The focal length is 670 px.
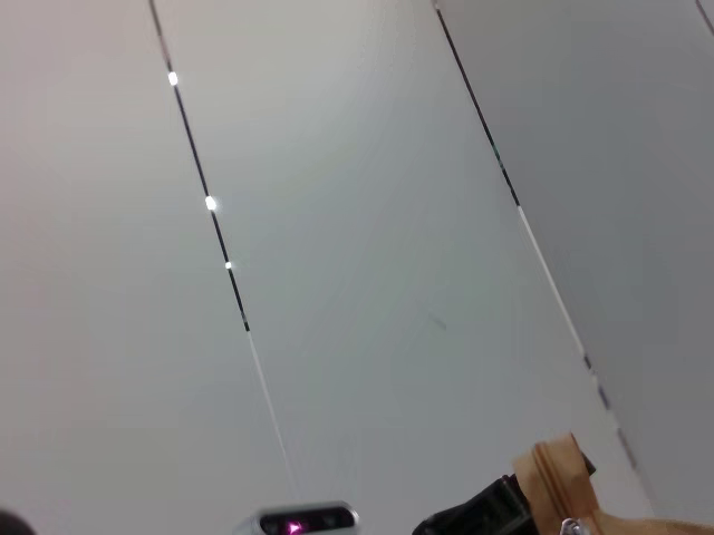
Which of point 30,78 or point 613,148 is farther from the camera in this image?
point 30,78

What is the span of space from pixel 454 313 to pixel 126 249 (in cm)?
42.7

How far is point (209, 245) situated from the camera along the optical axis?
2.856 ft

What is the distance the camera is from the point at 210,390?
81.4 cm

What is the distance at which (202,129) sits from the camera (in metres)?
0.918

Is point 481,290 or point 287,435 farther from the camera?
point 481,290

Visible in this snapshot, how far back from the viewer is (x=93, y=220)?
2.818 ft

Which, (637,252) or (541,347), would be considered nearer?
(637,252)

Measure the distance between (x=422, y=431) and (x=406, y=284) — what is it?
0.190 meters

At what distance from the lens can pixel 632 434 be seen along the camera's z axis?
851 millimetres

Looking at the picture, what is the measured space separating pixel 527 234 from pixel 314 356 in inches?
13.40

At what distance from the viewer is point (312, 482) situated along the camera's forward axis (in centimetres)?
79.6

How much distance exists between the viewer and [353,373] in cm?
84.3

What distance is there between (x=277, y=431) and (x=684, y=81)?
605mm

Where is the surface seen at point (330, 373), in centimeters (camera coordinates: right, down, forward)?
(-4.2, 13.1, 84.0)

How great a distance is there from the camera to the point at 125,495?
76.6 cm

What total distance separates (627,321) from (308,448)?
0.416 metres

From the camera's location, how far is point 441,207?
0.932 metres

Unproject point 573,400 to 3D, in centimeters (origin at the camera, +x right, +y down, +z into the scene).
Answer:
(26.8, 16.9, 86.9)

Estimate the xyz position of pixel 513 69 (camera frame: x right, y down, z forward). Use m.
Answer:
(0.203, -0.272, 0.926)

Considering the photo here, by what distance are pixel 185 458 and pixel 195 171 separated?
368 millimetres
